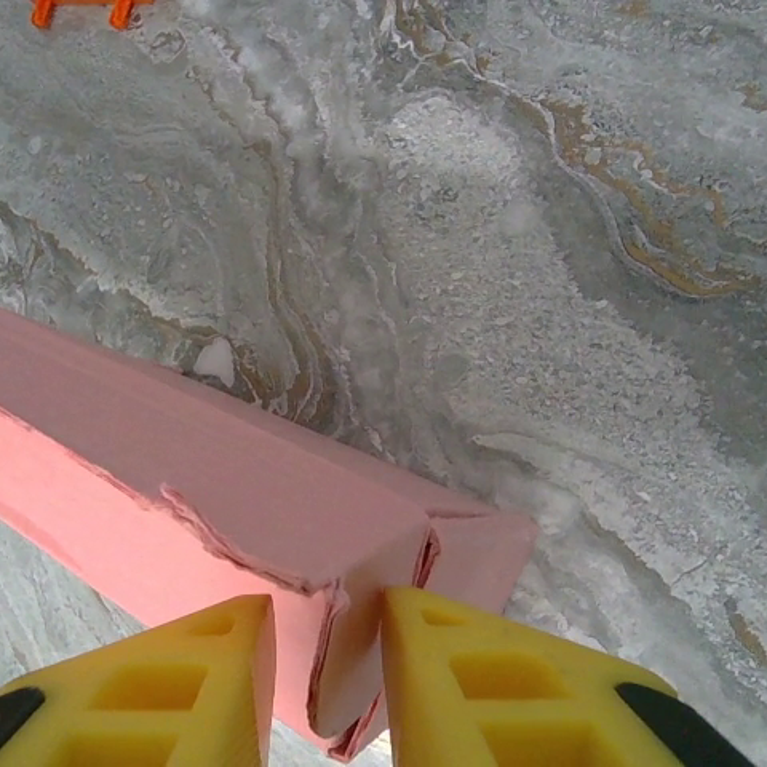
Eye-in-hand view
For the jaws to reach the box @ <208, 480>, they need to travel 0.8 inches to the left, 0.6 inches up and 0.6 inches forward.
